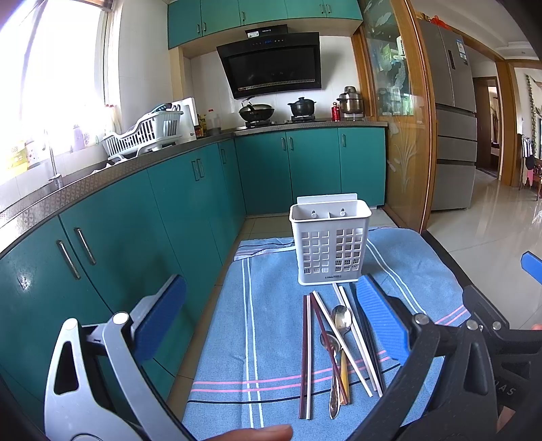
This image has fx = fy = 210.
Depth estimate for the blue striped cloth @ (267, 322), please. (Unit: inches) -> 14 in
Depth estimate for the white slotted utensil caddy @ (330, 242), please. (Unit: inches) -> 14 in
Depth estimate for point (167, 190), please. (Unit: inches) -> 28 in
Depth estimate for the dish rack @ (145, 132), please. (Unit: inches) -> 30 in
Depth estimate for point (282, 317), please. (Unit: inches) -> 14 in
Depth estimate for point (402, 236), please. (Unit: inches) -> 19 in
